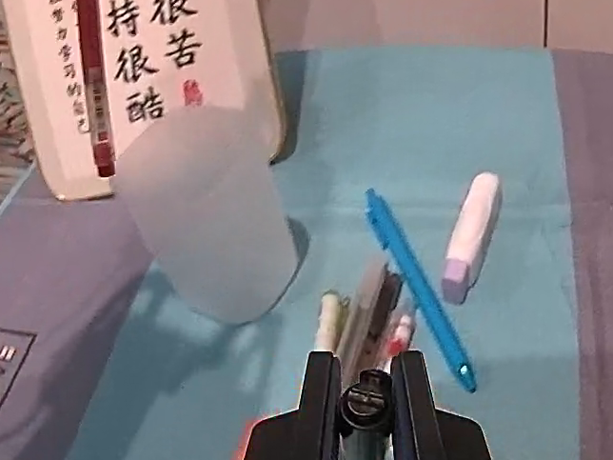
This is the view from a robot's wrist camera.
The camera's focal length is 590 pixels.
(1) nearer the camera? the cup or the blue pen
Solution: The cup
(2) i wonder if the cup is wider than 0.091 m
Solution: No
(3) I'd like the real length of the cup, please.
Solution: 0.115 m
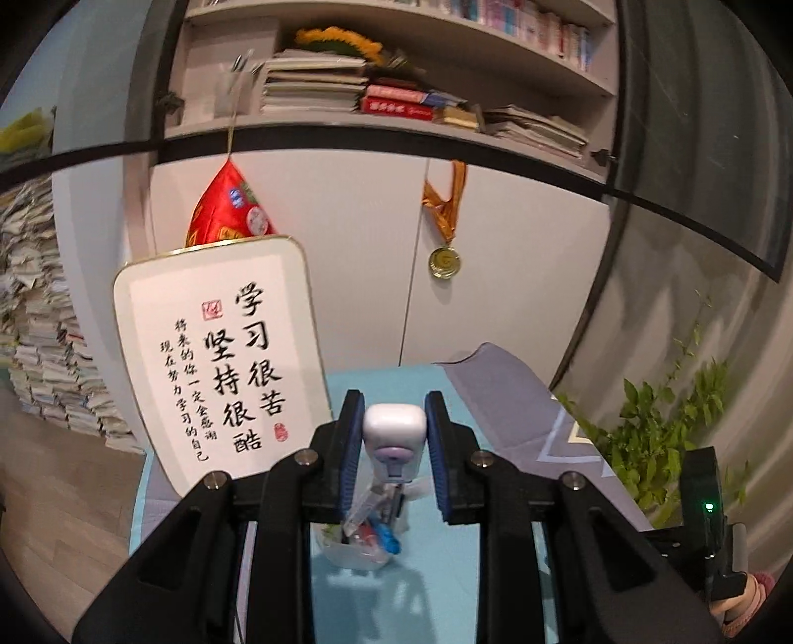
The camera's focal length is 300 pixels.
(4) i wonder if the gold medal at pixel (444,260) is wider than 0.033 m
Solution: Yes
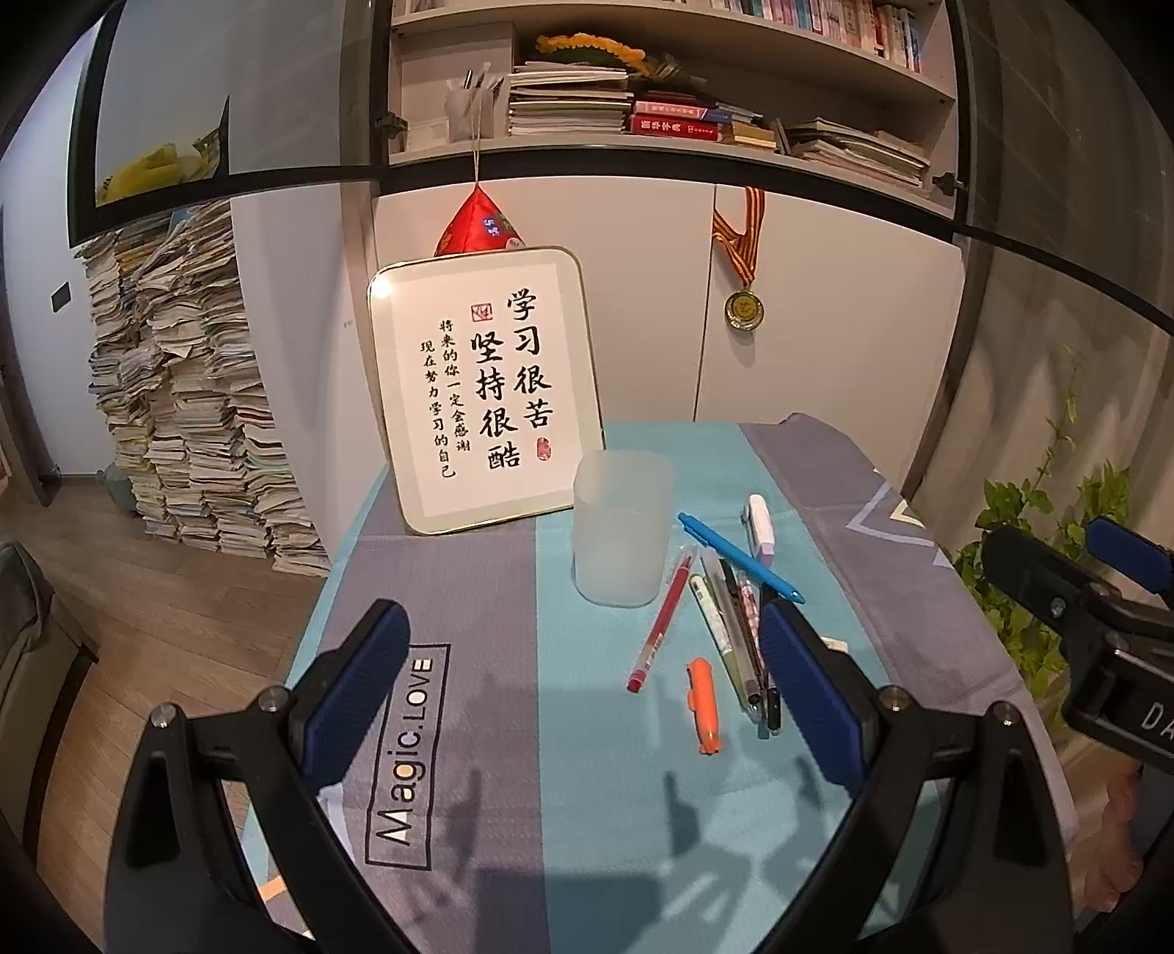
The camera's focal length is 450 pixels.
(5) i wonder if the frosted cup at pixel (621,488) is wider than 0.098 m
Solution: No
